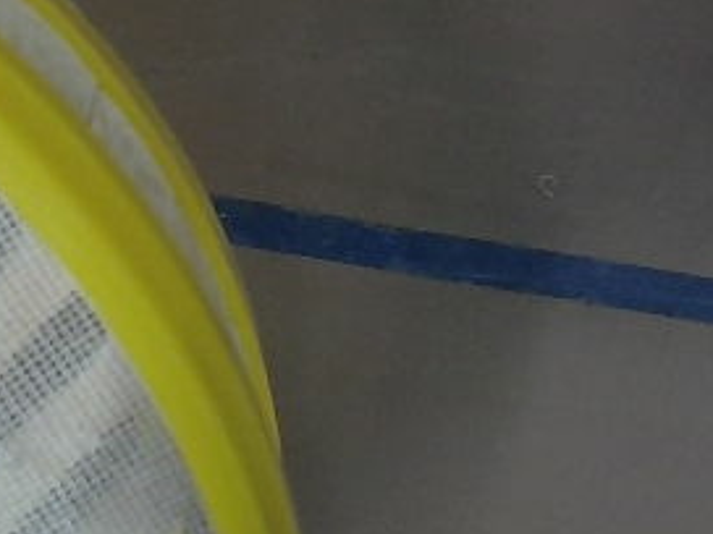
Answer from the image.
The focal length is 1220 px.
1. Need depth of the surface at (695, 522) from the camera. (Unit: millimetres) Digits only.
298
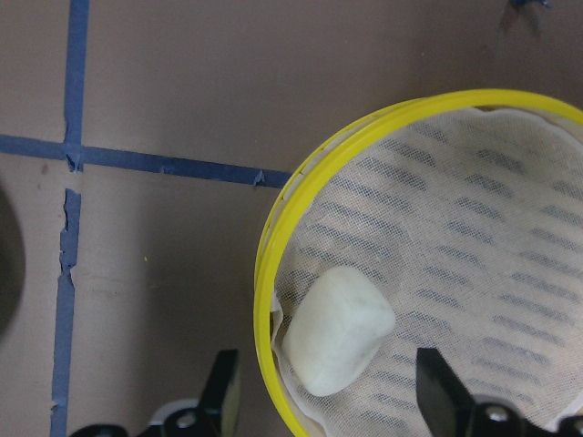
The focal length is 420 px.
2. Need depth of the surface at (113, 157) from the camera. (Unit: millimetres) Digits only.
240
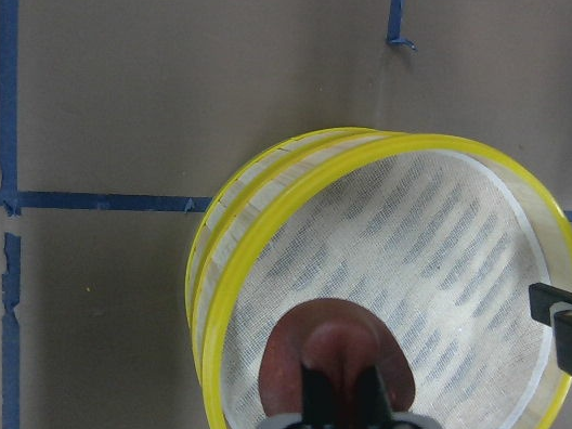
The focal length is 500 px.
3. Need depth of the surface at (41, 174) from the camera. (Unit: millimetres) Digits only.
311
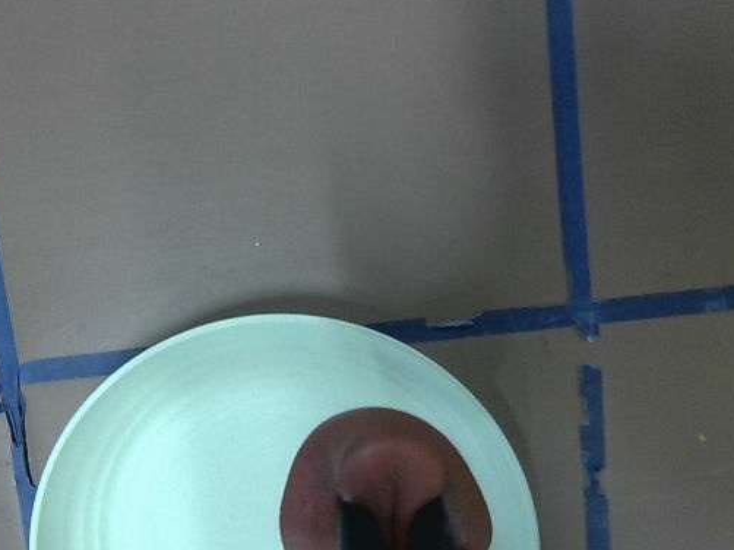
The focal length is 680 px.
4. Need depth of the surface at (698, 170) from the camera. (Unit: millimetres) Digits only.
274
